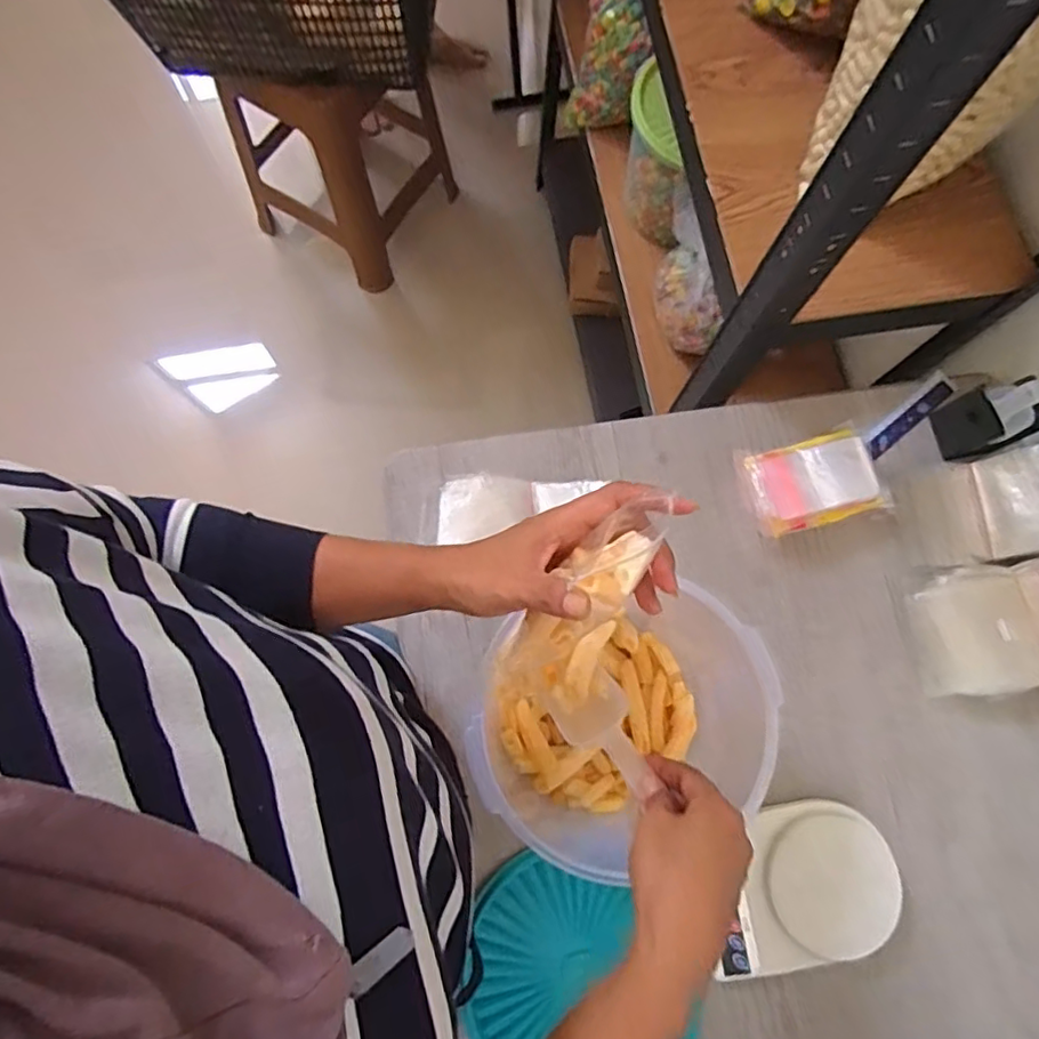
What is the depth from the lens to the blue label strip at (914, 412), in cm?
71.3
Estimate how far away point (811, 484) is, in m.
0.641
